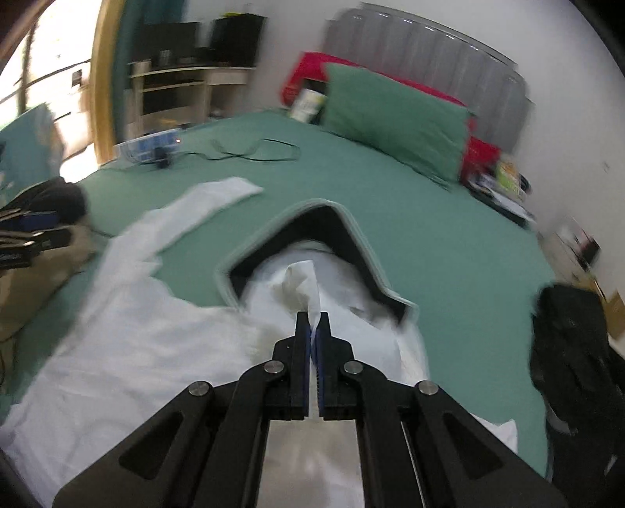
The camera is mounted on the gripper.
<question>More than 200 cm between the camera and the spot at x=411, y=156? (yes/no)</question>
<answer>no</answer>
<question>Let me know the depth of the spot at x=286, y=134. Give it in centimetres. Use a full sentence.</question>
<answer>In camera coordinates, the spot at x=286, y=134 has a depth of 87.0 cm.</answer>
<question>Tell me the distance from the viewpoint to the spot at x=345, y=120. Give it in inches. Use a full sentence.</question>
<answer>Seen from the camera, the spot at x=345, y=120 lies at a depth of 35.9 in.</answer>
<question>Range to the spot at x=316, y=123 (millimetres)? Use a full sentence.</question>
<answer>The distance between the lens and the spot at x=316, y=123 is 1065 mm.</answer>
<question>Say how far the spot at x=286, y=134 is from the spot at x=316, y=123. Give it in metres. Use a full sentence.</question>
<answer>The real-world distance between the spot at x=286, y=134 and the spot at x=316, y=123 is approximately 0.294 m.</answer>
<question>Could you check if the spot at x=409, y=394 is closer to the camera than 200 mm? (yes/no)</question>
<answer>yes</answer>
